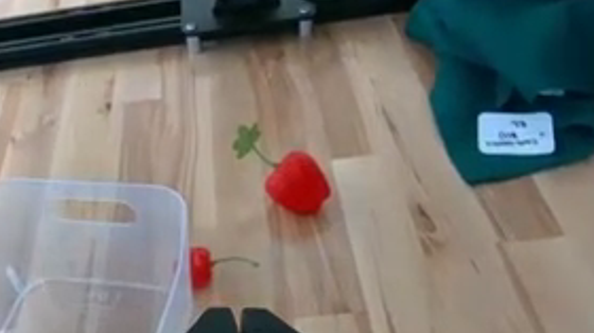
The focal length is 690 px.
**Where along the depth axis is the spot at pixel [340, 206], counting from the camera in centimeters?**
about 50.1 centimeters

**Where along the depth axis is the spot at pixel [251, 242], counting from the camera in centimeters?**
about 47.7 centimeters

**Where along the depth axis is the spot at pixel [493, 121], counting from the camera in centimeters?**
about 55.1 centimeters

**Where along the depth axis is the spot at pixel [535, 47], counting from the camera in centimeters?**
about 55.3 centimeters

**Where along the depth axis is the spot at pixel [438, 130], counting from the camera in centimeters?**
about 56.1 centimeters

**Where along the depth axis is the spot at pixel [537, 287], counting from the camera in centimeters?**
about 43.8 centimeters

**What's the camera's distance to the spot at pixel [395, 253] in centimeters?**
about 46.4 centimeters

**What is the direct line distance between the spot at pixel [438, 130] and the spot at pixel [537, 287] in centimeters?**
about 16.3 centimeters

